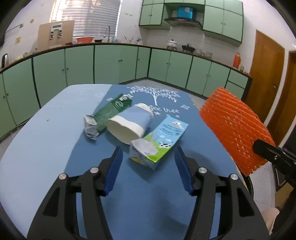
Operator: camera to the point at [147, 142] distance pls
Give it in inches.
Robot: 6.7 inches.
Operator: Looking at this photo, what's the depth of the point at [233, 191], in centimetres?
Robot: 4.7 centimetres.
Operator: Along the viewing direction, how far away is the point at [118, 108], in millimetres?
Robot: 245 millimetres.
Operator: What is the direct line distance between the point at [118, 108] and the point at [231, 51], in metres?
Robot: 2.707 metres.
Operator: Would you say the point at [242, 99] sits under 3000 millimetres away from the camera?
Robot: Yes.
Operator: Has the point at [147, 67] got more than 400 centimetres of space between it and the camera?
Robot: No.
